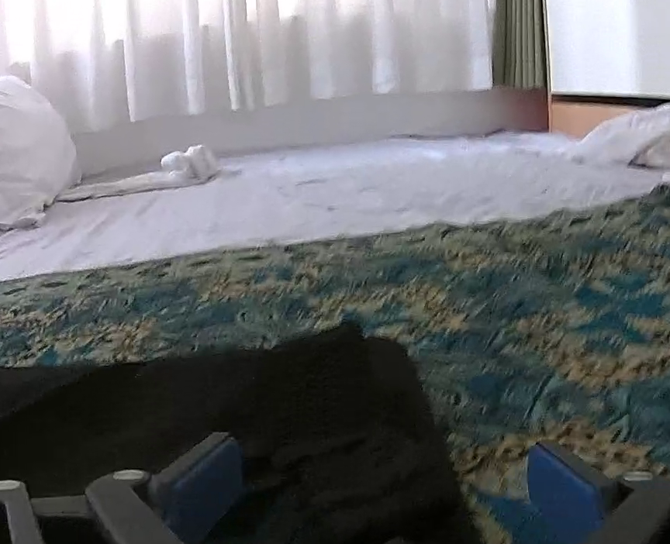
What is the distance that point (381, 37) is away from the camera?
1.683 meters

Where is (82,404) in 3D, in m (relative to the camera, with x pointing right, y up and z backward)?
(-0.123, -0.062, -0.258)

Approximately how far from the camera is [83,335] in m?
0.437

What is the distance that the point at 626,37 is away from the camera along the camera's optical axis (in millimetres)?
1220

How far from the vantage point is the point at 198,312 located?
18.19 inches

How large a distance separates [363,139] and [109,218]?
0.975 meters

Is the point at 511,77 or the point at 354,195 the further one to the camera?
the point at 511,77

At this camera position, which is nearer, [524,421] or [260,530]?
[260,530]

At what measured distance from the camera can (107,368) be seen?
28.0 centimetres

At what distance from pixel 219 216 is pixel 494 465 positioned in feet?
2.217

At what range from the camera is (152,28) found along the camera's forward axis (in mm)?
1563

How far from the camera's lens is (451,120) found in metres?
1.769

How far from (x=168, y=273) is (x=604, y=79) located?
1.265 metres

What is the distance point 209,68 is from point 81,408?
152.9cm

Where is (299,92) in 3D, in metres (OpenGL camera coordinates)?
(-0.110, 0.535, -1.681)

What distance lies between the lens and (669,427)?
0.241m

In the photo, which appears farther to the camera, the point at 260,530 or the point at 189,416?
the point at 189,416

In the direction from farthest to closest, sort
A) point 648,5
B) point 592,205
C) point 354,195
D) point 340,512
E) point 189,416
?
point 648,5, point 354,195, point 592,205, point 189,416, point 340,512

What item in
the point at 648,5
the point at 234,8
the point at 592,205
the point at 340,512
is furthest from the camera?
the point at 234,8

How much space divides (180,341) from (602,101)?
1.387m

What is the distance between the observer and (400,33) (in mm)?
1691

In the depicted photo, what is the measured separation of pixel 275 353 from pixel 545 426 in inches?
5.32

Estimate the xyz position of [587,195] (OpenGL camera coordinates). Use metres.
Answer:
(0.347, 0.109, -0.750)
